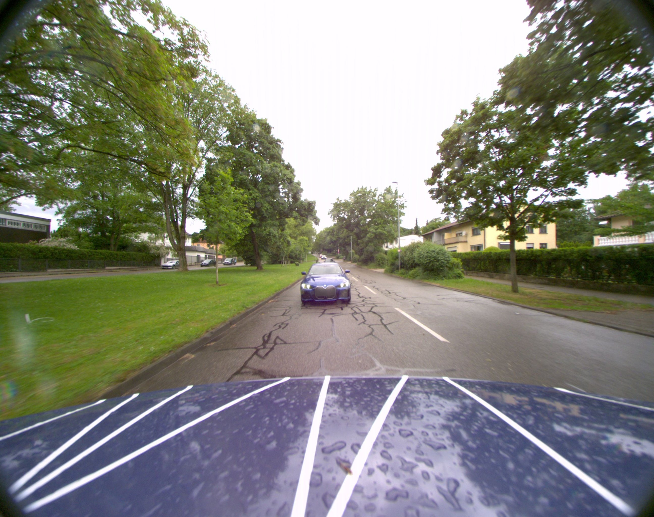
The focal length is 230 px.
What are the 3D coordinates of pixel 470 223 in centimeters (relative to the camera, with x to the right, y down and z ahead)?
(596, -159, 963)

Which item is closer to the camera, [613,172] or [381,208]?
[613,172]

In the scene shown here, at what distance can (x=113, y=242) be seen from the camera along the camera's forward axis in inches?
1270

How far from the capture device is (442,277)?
1516cm

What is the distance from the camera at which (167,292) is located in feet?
32.5

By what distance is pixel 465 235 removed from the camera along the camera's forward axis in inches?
1497

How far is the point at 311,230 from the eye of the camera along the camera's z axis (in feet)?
245

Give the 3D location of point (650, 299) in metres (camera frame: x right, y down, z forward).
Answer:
(11.30, 1.33, 8.05)

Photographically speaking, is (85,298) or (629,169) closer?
(629,169)

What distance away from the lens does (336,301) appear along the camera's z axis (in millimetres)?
7861

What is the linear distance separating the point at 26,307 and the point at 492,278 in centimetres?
2178

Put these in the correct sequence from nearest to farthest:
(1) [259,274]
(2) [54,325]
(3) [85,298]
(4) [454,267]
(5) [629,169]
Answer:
(5) [629,169] < (2) [54,325] < (3) [85,298] < (4) [454,267] < (1) [259,274]

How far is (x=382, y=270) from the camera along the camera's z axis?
28317 mm

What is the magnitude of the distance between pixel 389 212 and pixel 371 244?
18.9 ft

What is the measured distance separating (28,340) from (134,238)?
141ft

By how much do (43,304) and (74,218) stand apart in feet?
102

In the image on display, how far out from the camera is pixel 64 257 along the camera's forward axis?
2395 cm

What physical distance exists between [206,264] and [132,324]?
1788 inches

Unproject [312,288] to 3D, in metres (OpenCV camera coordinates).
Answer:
(-0.54, 0.96, 7.90)

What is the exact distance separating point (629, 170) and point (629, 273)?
286 inches

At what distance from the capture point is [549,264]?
11.9 m

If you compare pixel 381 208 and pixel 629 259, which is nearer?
pixel 629 259

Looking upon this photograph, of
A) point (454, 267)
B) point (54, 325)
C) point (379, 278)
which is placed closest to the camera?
point (54, 325)
